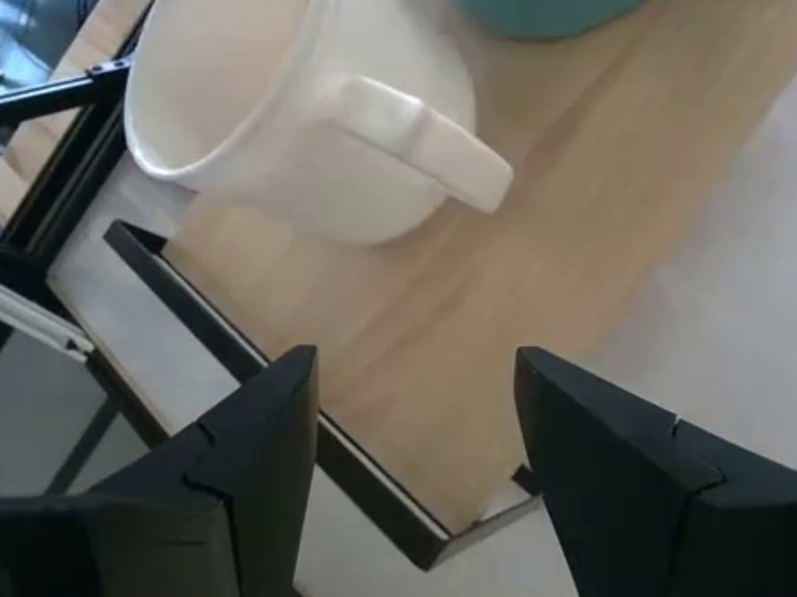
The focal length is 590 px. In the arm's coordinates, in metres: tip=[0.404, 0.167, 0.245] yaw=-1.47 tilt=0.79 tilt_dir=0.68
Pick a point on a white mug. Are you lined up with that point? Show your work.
White mug: pixel (289, 110)
Spot straight below the gripper: (615, 416)
Offset right in the picture: about -0.038 m
Offset up in the picture: about 0.067 m
Picture right, in the arm's axes = (cos(yaw), sin(yaw)) = (cos(-1.47), sin(-1.47)) = (0.101, -0.995)
Picture up, in the arm's axes = (-sin(yaw), cos(yaw)) = (0.995, 0.101)
Move = offset right * picture right + offset up * picture up = -0.038 * (0.101, -0.995) + 0.067 * (0.995, 0.101) = (0.063, 0.045) m
New position = tip + move = (0.404, 0.167) + (0.063, 0.045) = (0.467, 0.212) m
Length of the move = sqrt(0.063^2 + 0.045^2) = 0.077 m
Lined up (within 0.02 m)? 0.077 >= 0.02, so no
